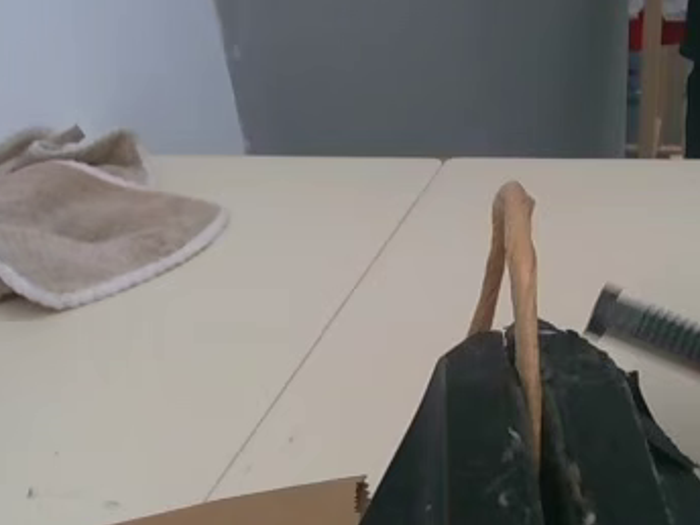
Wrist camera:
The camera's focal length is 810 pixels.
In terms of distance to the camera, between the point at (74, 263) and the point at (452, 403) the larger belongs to the point at (74, 263).
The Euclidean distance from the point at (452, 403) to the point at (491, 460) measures 0.8 cm.
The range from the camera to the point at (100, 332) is 52.7 cm.
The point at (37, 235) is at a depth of 60.0 cm.
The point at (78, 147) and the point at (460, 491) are 71.0 cm apart.
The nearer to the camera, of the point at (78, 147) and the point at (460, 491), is the point at (460, 491).
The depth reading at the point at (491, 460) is 6.3 cm.
